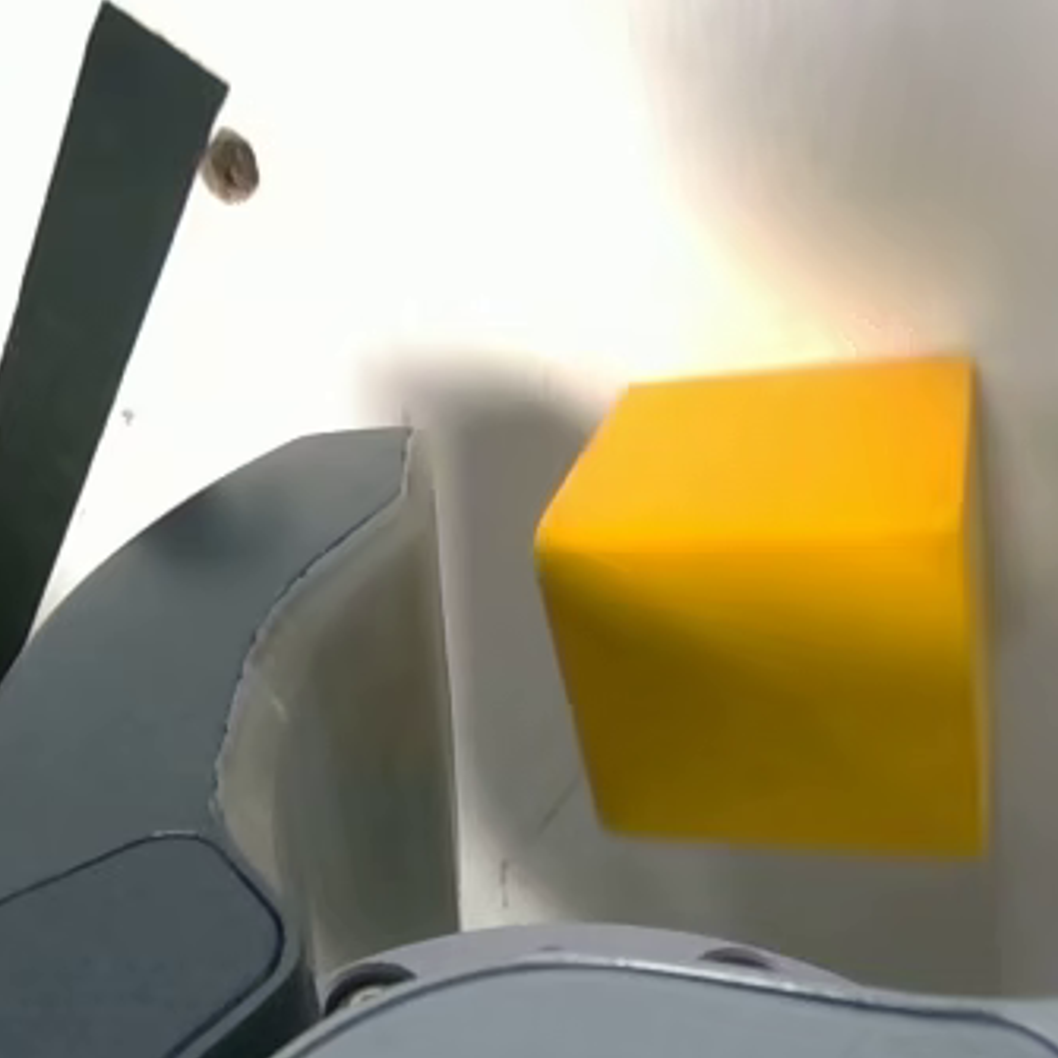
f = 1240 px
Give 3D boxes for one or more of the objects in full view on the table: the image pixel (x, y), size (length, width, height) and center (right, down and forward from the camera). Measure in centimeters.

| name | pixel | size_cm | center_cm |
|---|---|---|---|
| yellow cube | [762, 592] | [4.0, 3.8, 4.1] | [2.9, 0.6, 13.9] |

